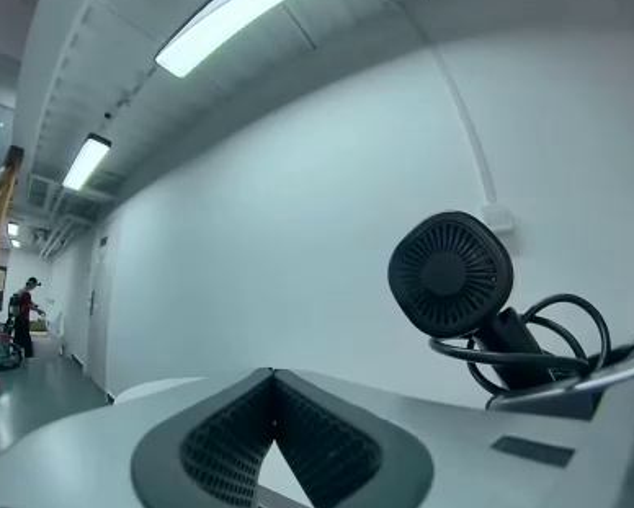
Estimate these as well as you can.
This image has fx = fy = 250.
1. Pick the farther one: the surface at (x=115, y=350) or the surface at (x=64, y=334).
The surface at (x=64, y=334)
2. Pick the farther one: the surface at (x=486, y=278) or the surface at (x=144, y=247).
The surface at (x=144, y=247)
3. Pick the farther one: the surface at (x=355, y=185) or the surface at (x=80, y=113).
The surface at (x=80, y=113)
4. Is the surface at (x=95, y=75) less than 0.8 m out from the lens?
No
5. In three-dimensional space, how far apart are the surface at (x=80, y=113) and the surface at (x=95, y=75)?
0.6 m
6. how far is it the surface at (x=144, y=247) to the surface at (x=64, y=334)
4.4 m
